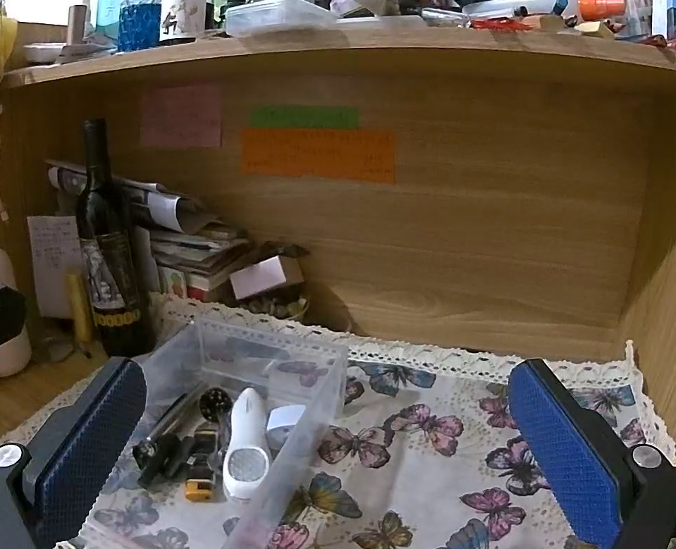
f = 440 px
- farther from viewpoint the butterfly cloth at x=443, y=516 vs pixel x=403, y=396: pixel x=403, y=396
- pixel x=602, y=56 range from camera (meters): 0.225
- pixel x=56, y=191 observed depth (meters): 0.527
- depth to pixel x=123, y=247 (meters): 0.454
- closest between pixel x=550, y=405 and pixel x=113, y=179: pixel x=550, y=405
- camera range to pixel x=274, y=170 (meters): 0.554
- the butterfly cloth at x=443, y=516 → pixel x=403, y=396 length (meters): 0.163
